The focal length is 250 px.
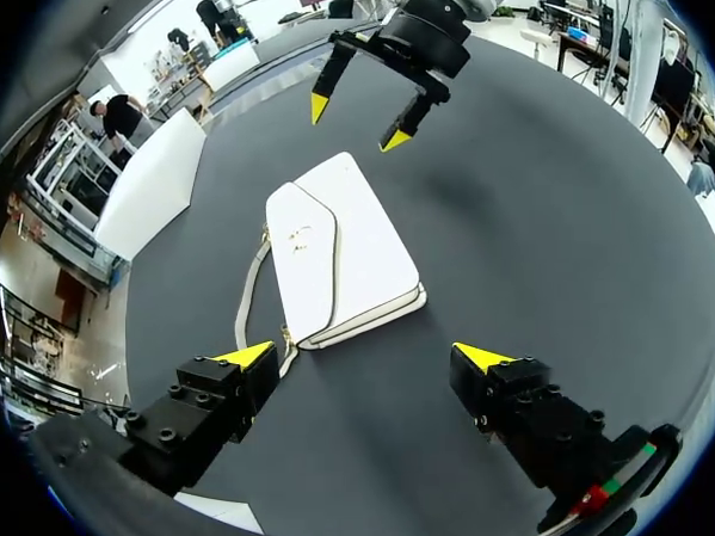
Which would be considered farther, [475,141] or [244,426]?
[475,141]

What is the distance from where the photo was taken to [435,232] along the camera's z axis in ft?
0.922

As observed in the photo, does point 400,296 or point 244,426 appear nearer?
point 244,426

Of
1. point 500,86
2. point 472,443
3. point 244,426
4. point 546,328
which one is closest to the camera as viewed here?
point 244,426

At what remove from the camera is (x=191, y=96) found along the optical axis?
3313 millimetres

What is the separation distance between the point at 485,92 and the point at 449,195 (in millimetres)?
304

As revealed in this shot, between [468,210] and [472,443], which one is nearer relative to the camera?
[472,443]

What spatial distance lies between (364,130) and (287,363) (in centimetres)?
38.7

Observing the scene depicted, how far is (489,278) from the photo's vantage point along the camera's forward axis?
0.240 m

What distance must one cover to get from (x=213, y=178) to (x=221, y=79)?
109.3cm

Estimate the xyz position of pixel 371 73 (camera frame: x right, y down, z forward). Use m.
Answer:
(0.035, -0.503, 0.513)

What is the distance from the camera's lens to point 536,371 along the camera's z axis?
2.56 inches

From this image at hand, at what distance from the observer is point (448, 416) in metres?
0.199

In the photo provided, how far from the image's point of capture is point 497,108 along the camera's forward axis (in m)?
0.342

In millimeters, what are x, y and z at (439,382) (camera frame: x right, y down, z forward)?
(78, 110, 215)

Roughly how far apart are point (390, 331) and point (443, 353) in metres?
0.058

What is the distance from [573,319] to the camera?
19.1 cm

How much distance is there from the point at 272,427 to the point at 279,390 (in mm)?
49

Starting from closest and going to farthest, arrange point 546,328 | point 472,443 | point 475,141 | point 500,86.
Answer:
1. point 472,443
2. point 546,328
3. point 475,141
4. point 500,86

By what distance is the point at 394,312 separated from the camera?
0.772 feet

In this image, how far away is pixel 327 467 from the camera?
204 mm

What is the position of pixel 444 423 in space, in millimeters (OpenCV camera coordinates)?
(81, 148, 197)

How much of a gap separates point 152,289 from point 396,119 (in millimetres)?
559
